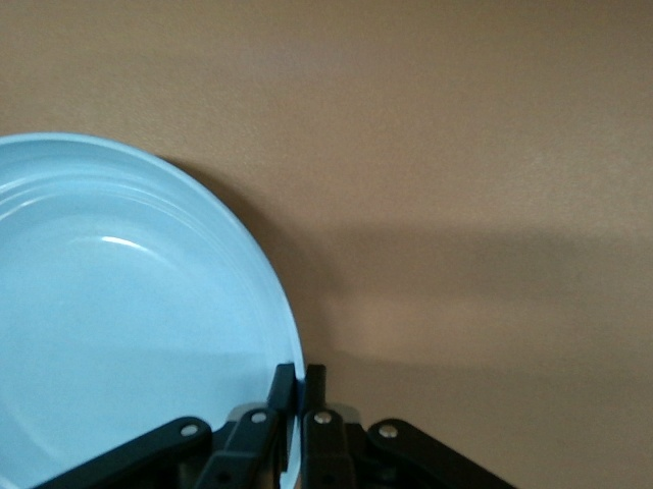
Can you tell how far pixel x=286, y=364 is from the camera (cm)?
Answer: 15.9
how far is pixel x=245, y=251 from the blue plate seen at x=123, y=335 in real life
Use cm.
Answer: 6.8
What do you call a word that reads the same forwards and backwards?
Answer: A palindrome
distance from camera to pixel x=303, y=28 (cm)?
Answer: 16.4
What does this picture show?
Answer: A light blue plate lies on a plain tan surface, with the black jaws of my gripper at its edge.
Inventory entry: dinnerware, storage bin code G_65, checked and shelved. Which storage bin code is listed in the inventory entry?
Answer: The listed storage bin code is G_65.
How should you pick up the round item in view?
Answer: Pinch its rim firmly but gently and keep it level while lifting.
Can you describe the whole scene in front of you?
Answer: A shiny light blue plate is partly in view on the left, resting on a smooth tan surface. My black gripper jaws reach in from the bottom and meet at the plate's rim. Soft shadows fall across the otherwise empty surface on the right.
